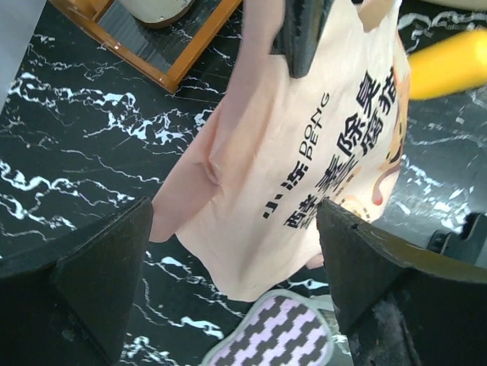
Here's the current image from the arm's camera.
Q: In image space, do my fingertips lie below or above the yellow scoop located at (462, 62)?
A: Below
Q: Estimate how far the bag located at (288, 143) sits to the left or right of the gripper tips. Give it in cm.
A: Right: 2.4 centimeters
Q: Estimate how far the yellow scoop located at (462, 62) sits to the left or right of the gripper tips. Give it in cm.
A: Right: 23.8 centimeters
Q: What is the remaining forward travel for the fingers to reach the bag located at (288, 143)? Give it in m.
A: ~0.021 meters
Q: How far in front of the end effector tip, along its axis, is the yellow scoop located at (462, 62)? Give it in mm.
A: ~225 millimeters
